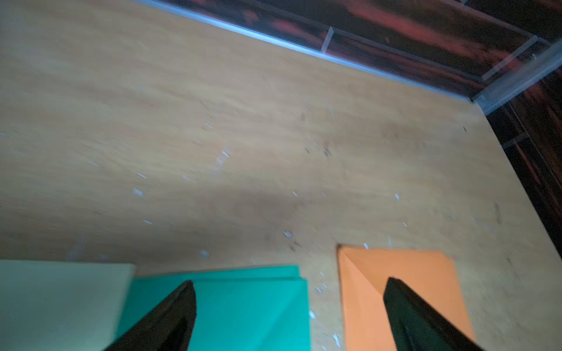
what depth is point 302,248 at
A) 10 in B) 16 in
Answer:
A
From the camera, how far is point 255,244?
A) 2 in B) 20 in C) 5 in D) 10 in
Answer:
D
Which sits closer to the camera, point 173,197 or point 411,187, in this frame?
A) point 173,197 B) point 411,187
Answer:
A
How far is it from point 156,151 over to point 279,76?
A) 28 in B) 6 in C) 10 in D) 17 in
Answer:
C
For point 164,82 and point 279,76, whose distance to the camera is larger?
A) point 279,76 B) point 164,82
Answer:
A
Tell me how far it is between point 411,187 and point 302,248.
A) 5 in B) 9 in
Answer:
B
